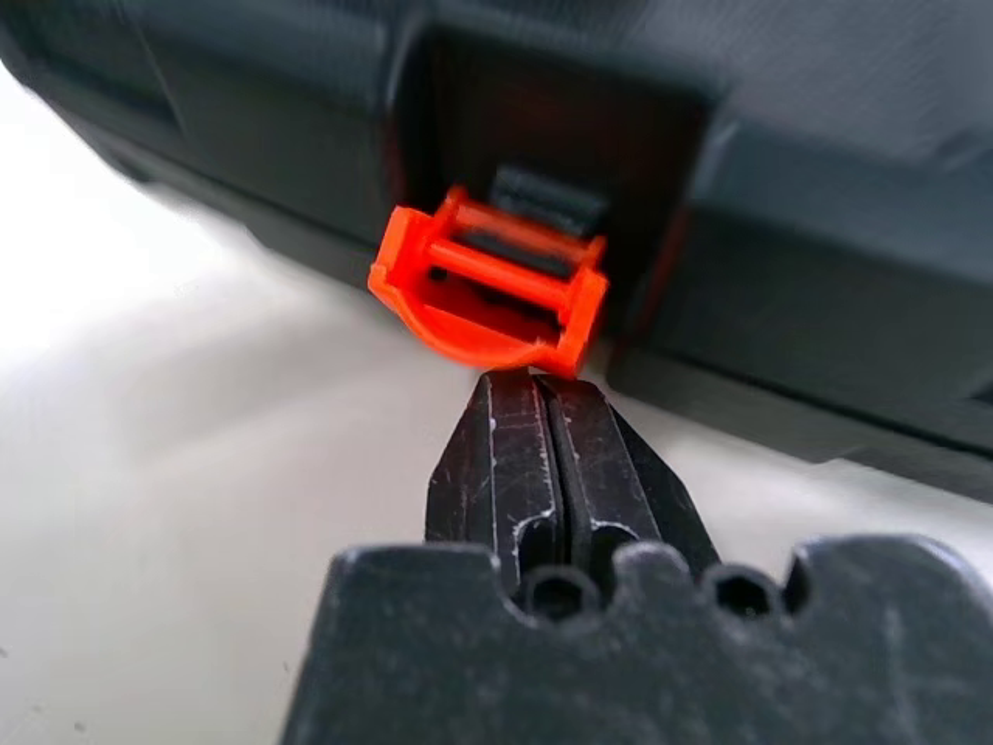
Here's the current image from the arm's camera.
Seen from the camera, the small orange latch lies at a depth of 8.3 cm.
The longest side of the small orange latch is approximately 2.8 cm.
A grasp on the small orange latch requires a jaw opening of about 1.9 cm.
